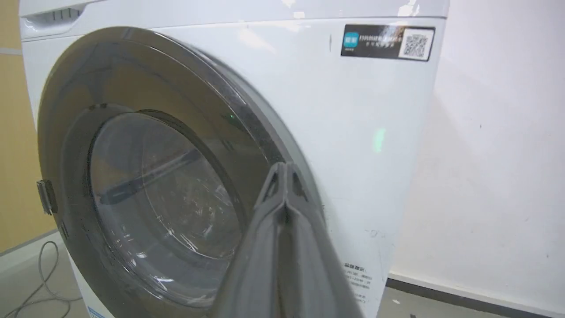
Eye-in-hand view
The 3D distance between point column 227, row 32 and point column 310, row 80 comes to 96 mm.
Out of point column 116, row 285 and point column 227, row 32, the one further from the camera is point column 116, row 285.
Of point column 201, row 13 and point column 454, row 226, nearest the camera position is point column 201, row 13.
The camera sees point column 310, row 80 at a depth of 193 mm.
